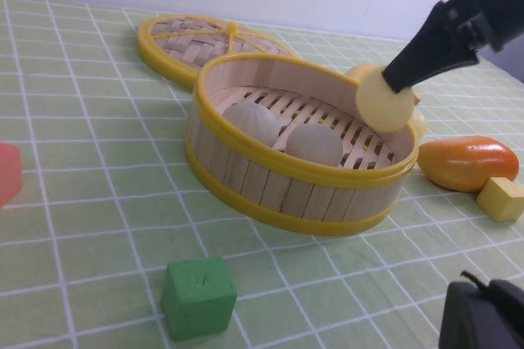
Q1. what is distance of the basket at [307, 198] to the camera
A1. About 37.8 cm.

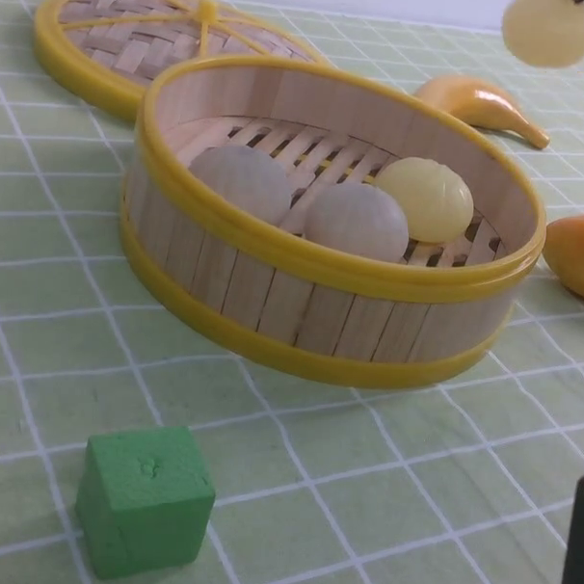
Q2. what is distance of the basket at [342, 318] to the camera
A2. About 37.8 cm.

